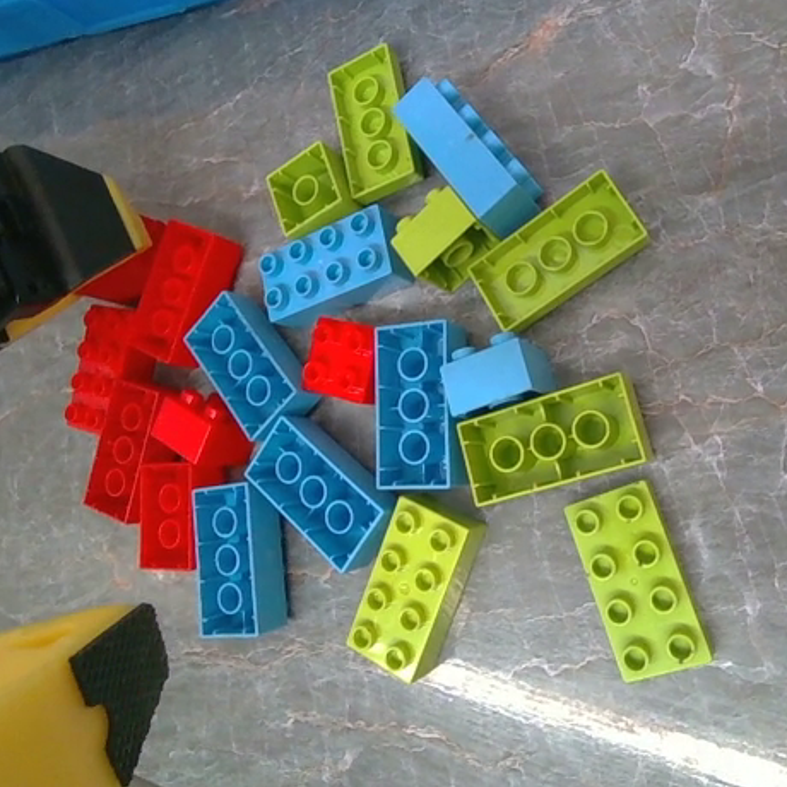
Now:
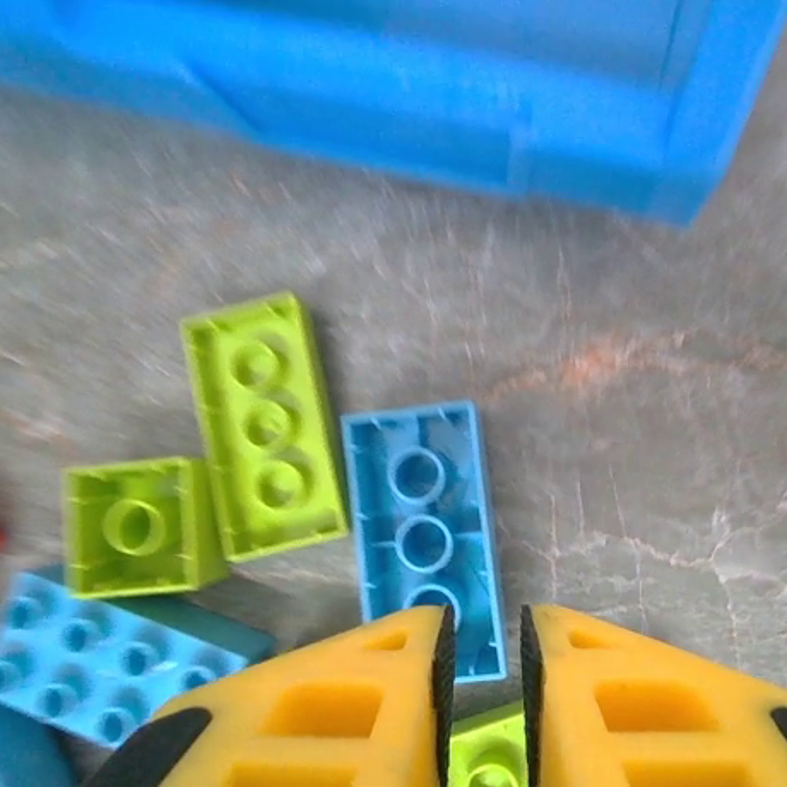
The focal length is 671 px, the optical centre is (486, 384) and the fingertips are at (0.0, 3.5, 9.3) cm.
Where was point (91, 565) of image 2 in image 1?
[289, 218]
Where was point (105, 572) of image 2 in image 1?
[295, 219]
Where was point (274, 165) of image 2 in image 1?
[347, 1]
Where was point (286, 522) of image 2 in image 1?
[383, 173]
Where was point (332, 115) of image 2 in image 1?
out of view
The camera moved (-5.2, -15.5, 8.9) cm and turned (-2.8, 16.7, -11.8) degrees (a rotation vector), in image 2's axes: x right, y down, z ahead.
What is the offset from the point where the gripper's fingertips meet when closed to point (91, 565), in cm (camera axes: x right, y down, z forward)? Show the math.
Match in image 1: (289, 218)
Lens distortion: small
With the camera's turn undone = (289, 218) rotated by (2.8, -16.7, 11.8) degrees = (96, 93)
Shift in y = 93 − 565 = -472 px
Pixels from centre = 93 − 384 = -291 px
Depth = (focal length × move down − pixels from centre × move ahead) / shift = (671 × (-15.5) − (-291) × 8.9) / (-472) = (-10400.5 − (-2589.9)) / (-472) = -7810.6 / (-472) = 16.5 cm
Right of the camera = (x − centre x) × depth / focal length = (91 − 486) × 16.5 / 671 = -9.7 cm
Down from the camera = (y − centre y) × depth / focal length = (565 − 384) × 16.5 / 671 = 4.5 cm
From the fingertips = (right, down, depth) − fingertips = (-9.7, 4.5, 16.5) − (0.0, 3.5, 9.3) = (-9.7, 1.0, 7.2) cm
Would closing now pinch that exact spot? no
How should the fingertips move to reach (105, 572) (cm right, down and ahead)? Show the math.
Match in image 1: (295, 219)
Lens distortion: small
With the camera's turn undone = (295, 219) rotated by (2.8, -16.7, 11.8) degrees = (104, 96)
Shift in y = 96 − 572 = -476 px
Pixels from centre = 96 − 384 = -288 px
Depth = (focal length × move down − pixels from centre × move ahead) / shift = (671 × (-15.5) − (-288) × 8.9) / (-476) = (-10400.5 − (-2563.2)) / (-476) = -7837.3 / (-476) = 16.5 cm
Right of the camera ≈ -9.5 cm
Down from the camera ≈ 4.7 cm
From the fingertips = (right, down, depth) − fingertips = (-9.5, 4.7, 16.5) − (0.0, 3.5, 9.3) = (-9.5, 1.2, 7.2) cm
Would closing now pinch that exact spot? no
